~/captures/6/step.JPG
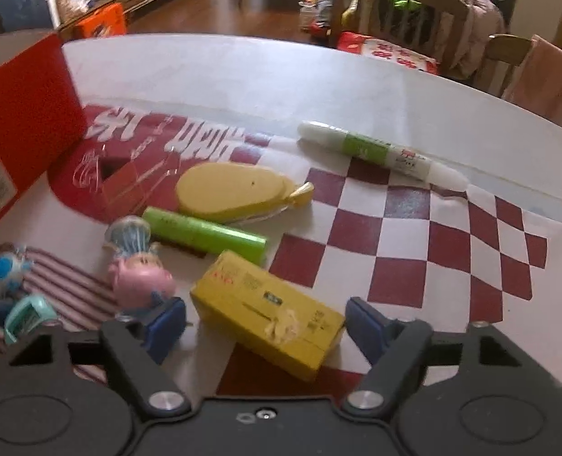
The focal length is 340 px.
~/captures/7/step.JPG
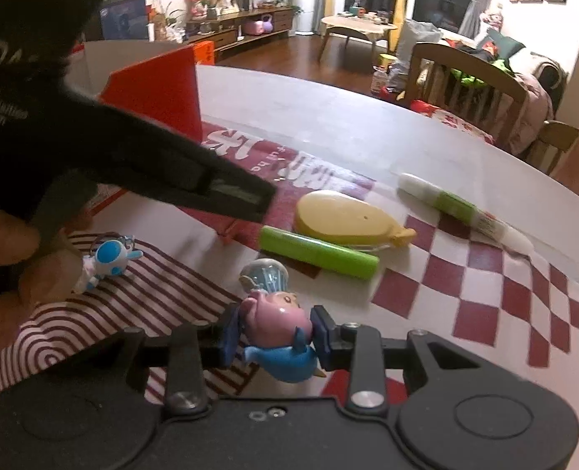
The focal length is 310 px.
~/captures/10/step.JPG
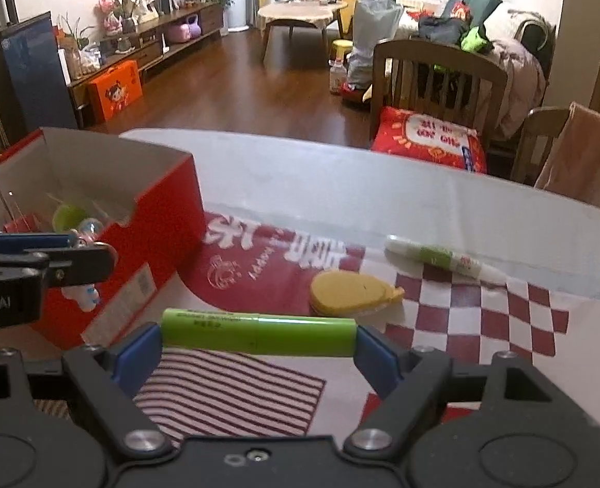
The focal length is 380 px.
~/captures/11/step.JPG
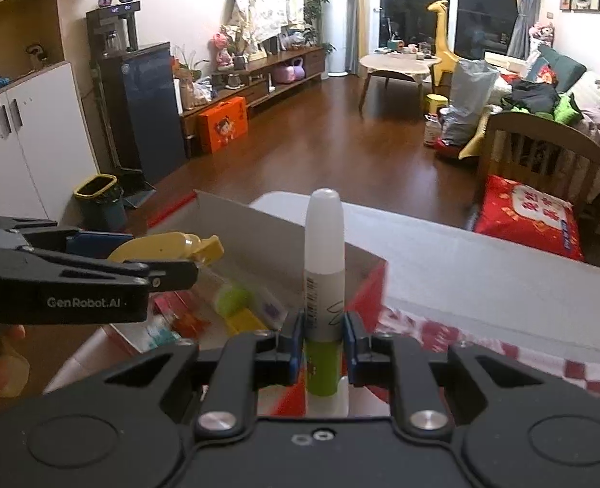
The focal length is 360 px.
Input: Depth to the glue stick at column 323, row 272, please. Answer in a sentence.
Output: The estimated depth of the glue stick at column 323, row 272 from the camera is 13 cm.
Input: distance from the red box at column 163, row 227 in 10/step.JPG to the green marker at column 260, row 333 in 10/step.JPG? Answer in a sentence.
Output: The actual distance between the red box at column 163, row 227 in 10/step.JPG and the green marker at column 260, row 333 in 10/step.JPG is close to 25 cm.
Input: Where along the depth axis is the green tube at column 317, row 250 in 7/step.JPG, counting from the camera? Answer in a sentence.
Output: The green tube at column 317, row 250 in 7/step.JPG lies at roughly 20 cm from the camera.
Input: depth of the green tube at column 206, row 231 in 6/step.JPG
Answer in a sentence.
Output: The z-distance from the camera to the green tube at column 206, row 231 in 6/step.JPG is 19 cm.
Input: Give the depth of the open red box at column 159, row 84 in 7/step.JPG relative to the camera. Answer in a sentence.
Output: Seen from the camera, the open red box at column 159, row 84 in 7/step.JPG lies at a depth of 22 cm.
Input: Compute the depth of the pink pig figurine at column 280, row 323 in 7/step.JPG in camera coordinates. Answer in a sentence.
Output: The z-distance from the camera to the pink pig figurine at column 280, row 323 in 7/step.JPG is 12 cm.
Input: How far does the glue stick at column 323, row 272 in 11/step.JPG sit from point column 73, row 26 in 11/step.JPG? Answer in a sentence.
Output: The real-world distance between point column 73, row 26 in 11/step.JPG and the glue stick at column 323, row 272 in 11/step.JPG is approximately 238 cm.
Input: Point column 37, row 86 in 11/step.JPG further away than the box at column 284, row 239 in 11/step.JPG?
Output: yes
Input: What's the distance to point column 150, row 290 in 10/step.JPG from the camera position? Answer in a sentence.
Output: Relative to the camera, point column 150, row 290 in 10/step.JPG sits at a depth of 35 cm.
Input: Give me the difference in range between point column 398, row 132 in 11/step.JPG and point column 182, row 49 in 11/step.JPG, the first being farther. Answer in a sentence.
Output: The depth gap between point column 182, row 49 in 11/step.JPG and the farther point column 398, row 132 in 11/step.JPG is 37 cm.
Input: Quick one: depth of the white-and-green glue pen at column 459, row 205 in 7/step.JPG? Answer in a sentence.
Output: The image puts the white-and-green glue pen at column 459, row 205 in 7/step.JPG at a depth of 24 cm.
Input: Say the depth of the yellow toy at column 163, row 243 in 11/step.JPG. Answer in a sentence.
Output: The distance between the lens and the yellow toy at column 163, row 243 in 11/step.JPG is 21 cm.
